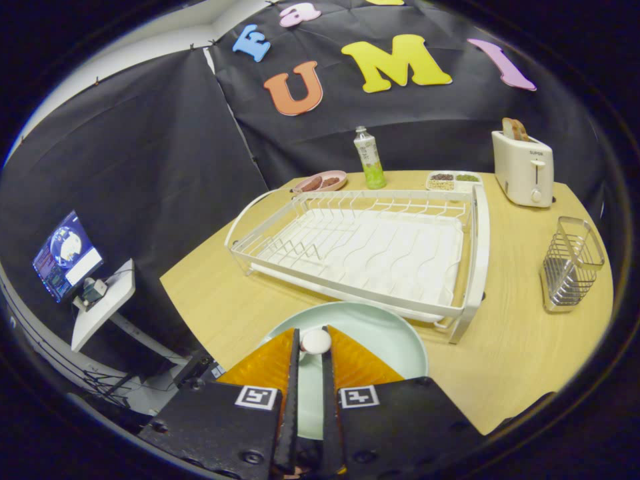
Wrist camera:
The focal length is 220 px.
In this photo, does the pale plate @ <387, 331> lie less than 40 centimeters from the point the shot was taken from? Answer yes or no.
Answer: yes
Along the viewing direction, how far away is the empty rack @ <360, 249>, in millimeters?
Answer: about 356 millimeters
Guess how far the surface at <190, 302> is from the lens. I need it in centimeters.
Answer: about 39.0 centimeters
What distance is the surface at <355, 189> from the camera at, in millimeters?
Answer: about 665 millimeters
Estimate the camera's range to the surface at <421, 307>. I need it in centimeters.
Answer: about 17.9 centimeters
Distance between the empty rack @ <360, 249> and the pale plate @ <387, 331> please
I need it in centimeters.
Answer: about 18.2 centimeters
